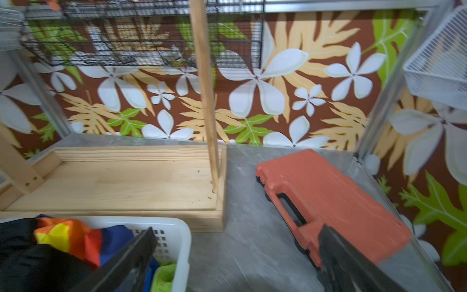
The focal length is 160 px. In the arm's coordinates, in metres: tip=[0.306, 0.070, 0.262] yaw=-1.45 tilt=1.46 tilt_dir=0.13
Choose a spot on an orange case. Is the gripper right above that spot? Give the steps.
Orange case: at (328, 198)
Where the gripper would land: below the image
Error right in the image ≈ 0.191 m
Error up in the image ≈ 0.186 m
Image right, in the arm's axes = (cos(yaw), sin(yaw)) = (cos(-1.45), sin(-1.45)) = (0.121, -0.993)
Image up, in the arm's axes = (-sin(yaw), cos(yaw)) = (0.993, 0.121)
Move = error right × image right + error up × image up = 0.191 × (0.121, -0.993) + 0.186 × (0.993, 0.121) = (0.208, -0.167) m
New position = tip + move = (0.306, 0.070) + (0.208, -0.167) = (0.514, -0.097) m
Length of the move = √(0.208² + (-0.167)²) = 0.267 m
Lined up (within 0.02 m)? 0.267 ≥ 0.02, so no
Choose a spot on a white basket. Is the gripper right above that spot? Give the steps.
White basket: at (171, 229)
Where the gripper would land: below the image
Error right in the image ≈ -0.110 m
Error up in the image ≈ 0.098 m
Image right, in the arm's axes = (cos(yaw), sin(yaw)) = (cos(-1.45), sin(-1.45)) = (0.121, -0.993)
Image up, in the arm's axes = (-sin(yaw), cos(yaw)) = (0.993, 0.121)
Move = error right × image right + error up × image up = -0.110 × (0.121, -0.993) + 0.098 × (0.993, 0.121) = (0.084, 0.121) m
New position = tip + move = (0.306, 0.070) + (0.084, 0.121) = (0.390, 0.191) m
Length of the move = √(0.084² + 0.121²) = 0.147 m
Lined up (within 0.02 m)? 0.147 ≥ 0.02, so no
